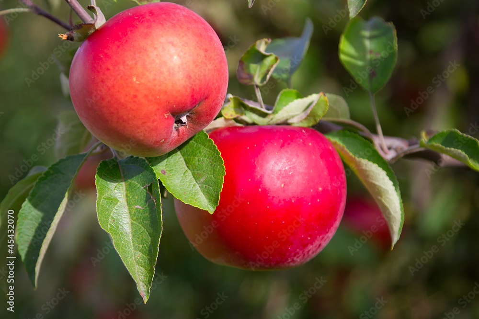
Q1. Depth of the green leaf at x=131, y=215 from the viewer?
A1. About 10.0 in.

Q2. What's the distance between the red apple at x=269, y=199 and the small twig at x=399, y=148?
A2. Just about 3.5 in.

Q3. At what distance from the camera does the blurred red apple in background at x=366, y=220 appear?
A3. Looks like 19.3 in.

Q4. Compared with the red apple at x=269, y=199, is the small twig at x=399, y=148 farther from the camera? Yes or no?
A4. yes

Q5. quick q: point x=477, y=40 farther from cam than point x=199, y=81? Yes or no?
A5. yes

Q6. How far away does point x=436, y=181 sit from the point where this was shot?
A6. Looks like 19.5 in.

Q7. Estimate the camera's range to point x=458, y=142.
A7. Around 11.0 in.

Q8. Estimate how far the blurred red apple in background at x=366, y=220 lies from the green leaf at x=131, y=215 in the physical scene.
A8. My estimate is 11.0 in.

